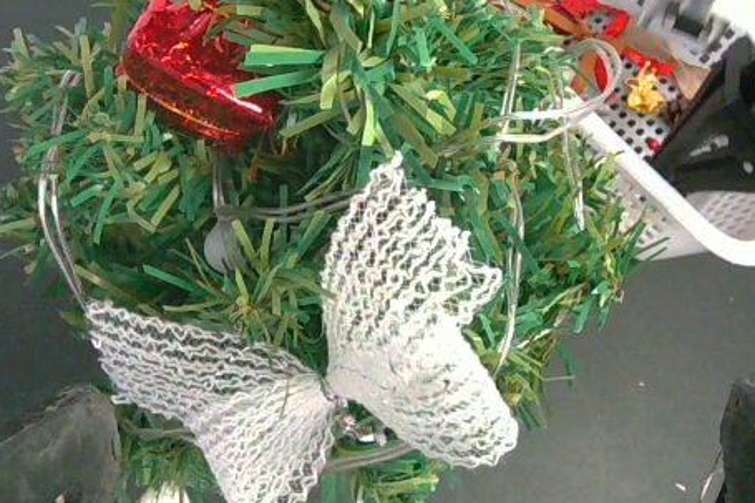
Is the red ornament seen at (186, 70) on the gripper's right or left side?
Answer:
Pretty sure it's left.
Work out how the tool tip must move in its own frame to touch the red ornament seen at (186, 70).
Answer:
Go 2.0 inches to the left, 1.4 inches up and 2.6 inches forward.
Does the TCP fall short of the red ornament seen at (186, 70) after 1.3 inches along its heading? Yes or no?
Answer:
Yes.
